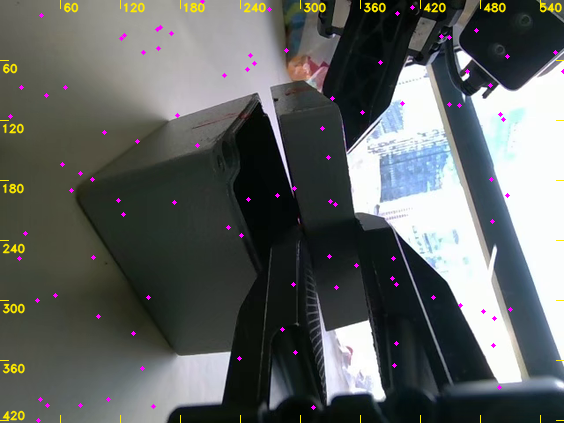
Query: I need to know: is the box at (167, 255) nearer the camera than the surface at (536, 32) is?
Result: Yes.
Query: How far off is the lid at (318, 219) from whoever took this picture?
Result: Approx. 90 millimeters.
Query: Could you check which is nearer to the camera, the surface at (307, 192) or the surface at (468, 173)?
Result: The surface at (307, 192).
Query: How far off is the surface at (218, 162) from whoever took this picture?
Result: Approx. 77 millimeters.
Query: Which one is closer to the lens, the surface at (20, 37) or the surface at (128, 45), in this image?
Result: The surface at (20, 37).
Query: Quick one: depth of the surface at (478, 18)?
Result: Approx. 156 millimeters.
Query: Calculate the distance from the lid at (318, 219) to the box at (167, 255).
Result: Approx. 41 millimeters.
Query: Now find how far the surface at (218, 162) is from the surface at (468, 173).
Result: Approx. 765 millimeters.
